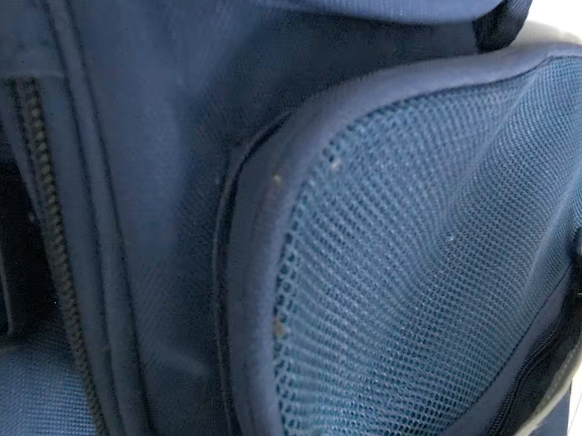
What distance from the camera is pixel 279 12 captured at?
0.239ft

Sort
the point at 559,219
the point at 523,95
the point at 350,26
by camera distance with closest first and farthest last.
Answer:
the point at 350,26, the point at 523,95, the point at 559,219

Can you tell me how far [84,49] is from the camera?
60 mm

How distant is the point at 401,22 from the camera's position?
89mm

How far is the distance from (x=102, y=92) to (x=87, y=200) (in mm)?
16

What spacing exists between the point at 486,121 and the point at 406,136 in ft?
0.116

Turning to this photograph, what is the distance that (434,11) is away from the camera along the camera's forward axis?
3.60 inches

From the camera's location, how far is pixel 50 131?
6.2cm

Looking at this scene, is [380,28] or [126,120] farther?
[380,28]

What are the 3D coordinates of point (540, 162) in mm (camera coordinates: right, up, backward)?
(82, 16, -133)

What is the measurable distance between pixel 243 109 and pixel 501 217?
3.53 inches

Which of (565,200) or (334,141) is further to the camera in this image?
(565,200)

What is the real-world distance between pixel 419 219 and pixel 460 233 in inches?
0.95

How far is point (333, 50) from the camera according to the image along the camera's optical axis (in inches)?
3.21

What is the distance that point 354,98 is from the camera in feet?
0.230

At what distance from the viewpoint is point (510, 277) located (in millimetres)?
134

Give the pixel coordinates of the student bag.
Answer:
[154, 225]

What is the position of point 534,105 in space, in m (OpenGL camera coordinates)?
(0.073, 0.031, -0.122)
